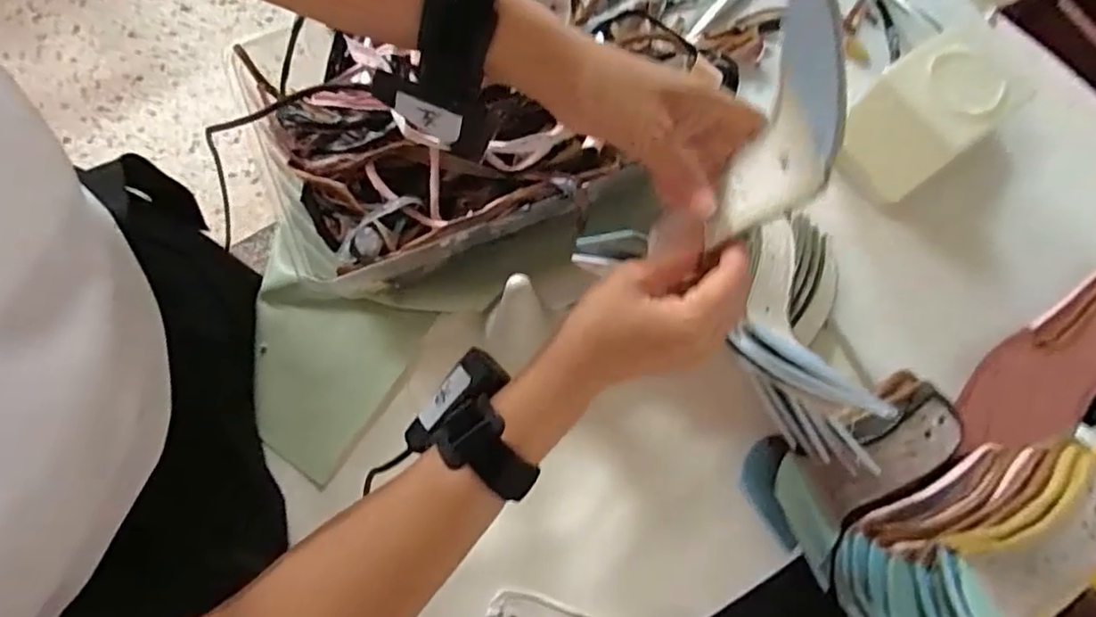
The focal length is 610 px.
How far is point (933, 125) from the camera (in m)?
0.535
